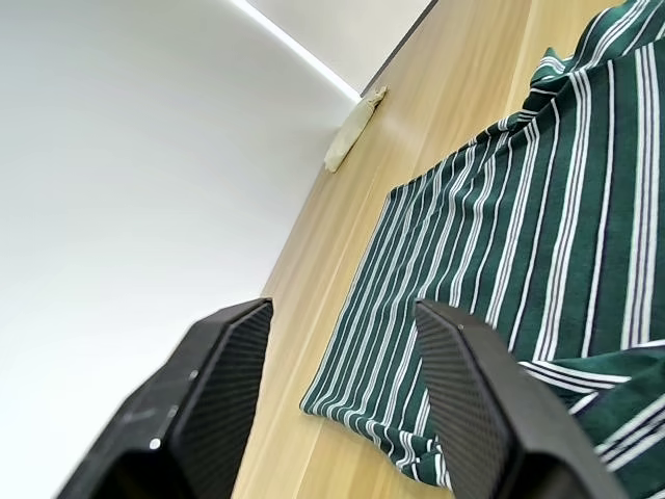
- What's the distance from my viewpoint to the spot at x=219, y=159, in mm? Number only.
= 739
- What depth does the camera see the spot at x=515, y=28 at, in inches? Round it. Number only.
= 13
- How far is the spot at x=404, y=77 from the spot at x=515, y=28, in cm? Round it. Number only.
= 33
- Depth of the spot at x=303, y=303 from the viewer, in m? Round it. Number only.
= 0.51
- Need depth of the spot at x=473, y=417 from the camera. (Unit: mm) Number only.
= 63
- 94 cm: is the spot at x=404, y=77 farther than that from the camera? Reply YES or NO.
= NO
